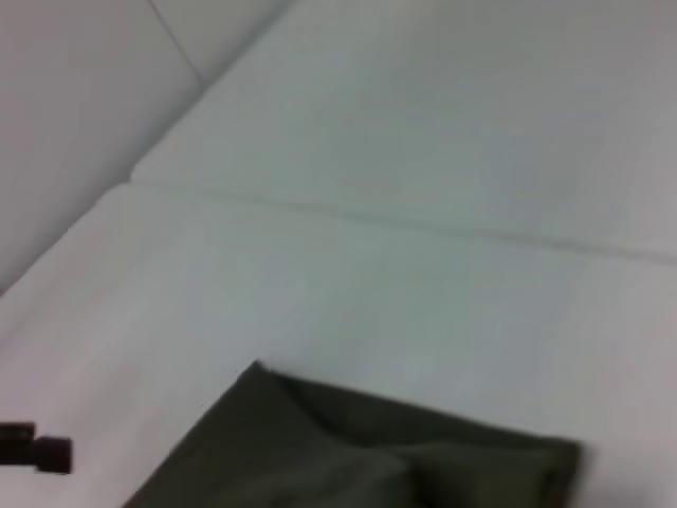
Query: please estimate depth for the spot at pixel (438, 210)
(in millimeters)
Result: Around 513 mm.
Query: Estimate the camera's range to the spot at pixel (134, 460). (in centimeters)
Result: Somewhere near 47.2 cm.
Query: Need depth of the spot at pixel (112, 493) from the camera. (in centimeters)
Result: It's 46.0 cm away.
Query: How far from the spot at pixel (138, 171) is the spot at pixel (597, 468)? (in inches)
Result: Close to 26.3 in.
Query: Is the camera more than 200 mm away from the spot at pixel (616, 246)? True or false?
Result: True.
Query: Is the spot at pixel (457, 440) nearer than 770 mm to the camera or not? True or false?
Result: True.
